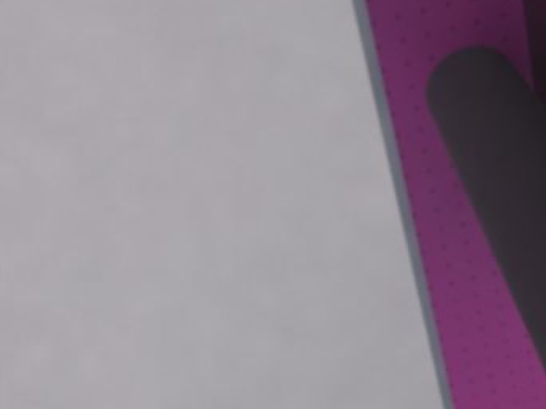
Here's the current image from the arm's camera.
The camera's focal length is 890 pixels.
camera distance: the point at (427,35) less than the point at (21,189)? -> nope
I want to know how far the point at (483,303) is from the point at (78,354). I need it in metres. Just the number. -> 0.85
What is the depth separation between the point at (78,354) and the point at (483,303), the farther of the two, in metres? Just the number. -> 0.80
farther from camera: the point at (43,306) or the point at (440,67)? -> point at (440,67)
